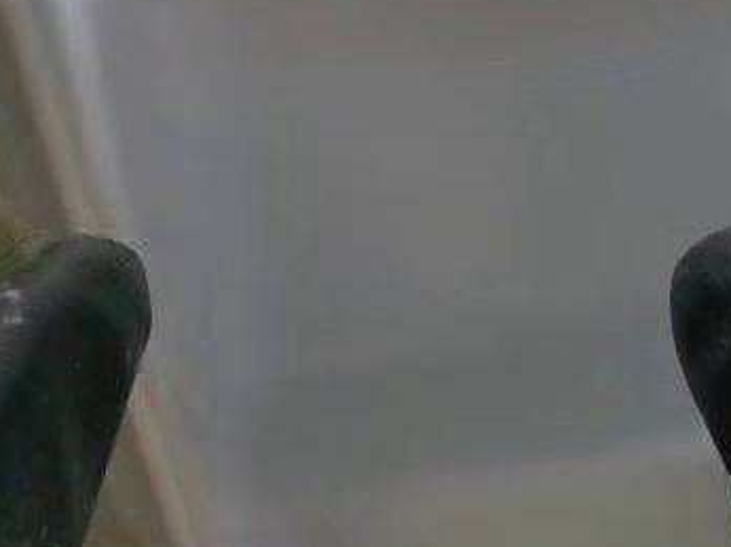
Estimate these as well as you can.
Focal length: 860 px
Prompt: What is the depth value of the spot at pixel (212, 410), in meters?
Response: Close to 0.301 m.

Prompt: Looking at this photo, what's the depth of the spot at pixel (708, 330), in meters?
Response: 0.093 m from the camera.

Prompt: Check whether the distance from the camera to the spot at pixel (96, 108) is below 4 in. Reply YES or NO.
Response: NO

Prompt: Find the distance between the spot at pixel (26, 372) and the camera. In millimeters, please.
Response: The camera is 69 mm from the spot at pixel (26, 372).

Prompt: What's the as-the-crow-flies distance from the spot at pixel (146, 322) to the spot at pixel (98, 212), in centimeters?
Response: Around 14.2 cm, point to point.

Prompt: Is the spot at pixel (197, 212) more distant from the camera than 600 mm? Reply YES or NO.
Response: NO

